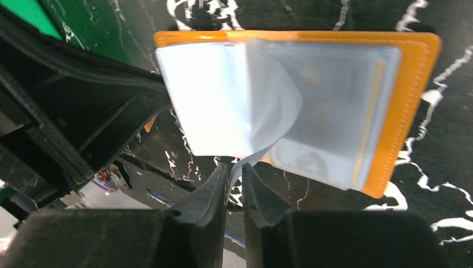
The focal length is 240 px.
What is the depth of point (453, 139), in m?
0.119
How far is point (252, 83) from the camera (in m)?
0.149
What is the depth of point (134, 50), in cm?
19.8
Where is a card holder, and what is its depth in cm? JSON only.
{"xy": [312, 92], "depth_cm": 13.2}
